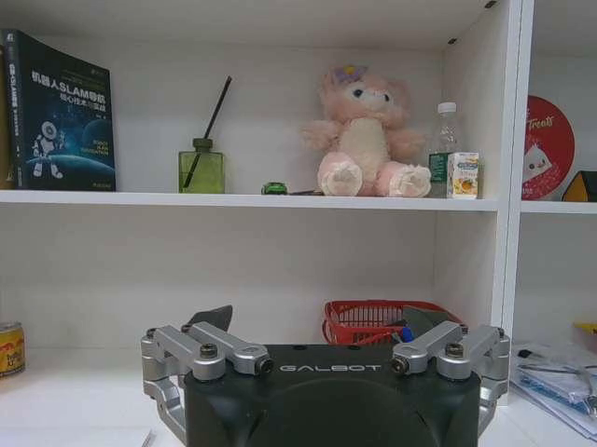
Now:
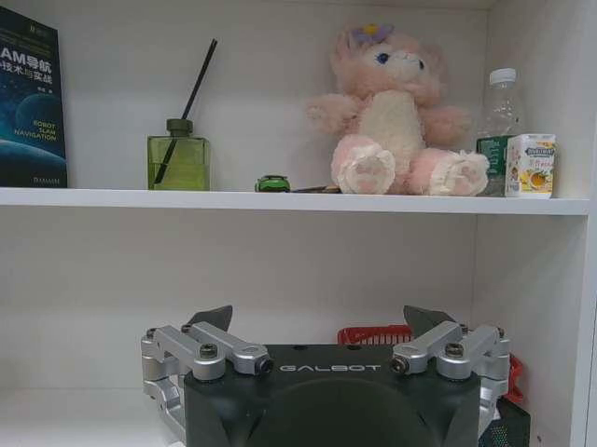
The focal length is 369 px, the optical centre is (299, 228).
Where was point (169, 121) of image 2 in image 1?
[194, 140]
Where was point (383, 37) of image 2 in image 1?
[359, 77]
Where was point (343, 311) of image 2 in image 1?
[330, 289]
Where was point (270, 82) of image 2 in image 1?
[273, 109]
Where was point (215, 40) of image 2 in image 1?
[230, 77]
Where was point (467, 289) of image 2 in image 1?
[429, 271]
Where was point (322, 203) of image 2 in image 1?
[309, 202]
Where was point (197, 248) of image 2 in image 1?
[215, 238]
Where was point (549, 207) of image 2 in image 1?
[470, 205]
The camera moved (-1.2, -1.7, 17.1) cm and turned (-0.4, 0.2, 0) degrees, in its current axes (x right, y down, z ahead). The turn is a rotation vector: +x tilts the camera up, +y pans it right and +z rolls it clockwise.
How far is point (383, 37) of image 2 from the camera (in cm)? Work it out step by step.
In image 1: (359, 77)
Lens distortion: small
Corrected for the turn = (359, 77) rotated by (0.4, -0.2, 0) degrees = (358, 74)
Shift in y = 74 − 37 = 37 px
Pixels from centre = 74 − 228 = -154 px
Depth = (focal length × move down − pixels from centre × move ahead) ÷ shift = (369 × (-1.7) − (-154) × 17.1) ÷ 37 = (-627.3 − (-2633.4)) ÷ 37 = 2006.1 ÷ 37 = 54.2 cm
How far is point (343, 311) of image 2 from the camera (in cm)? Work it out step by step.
In image 1: (330, 289)
Lens distortion: small
Corrected for the turn = (330, 289) rotated by (0.4, -0.2, 0) degrees = (329, 286)
Shift in y = 286 − 311 = -25 px
Pixels from centre = 286 − 228 = 58 px
Depth = (focal length × move down − pixels from centre × move ahead) ÷ shift = (369 × (-1.7) − 58 × 17.1) ÷ (-25) = (-627.3 − 991.8) ÷ (-25) = -1619.1 ÷ (-25) = 64.8 cm
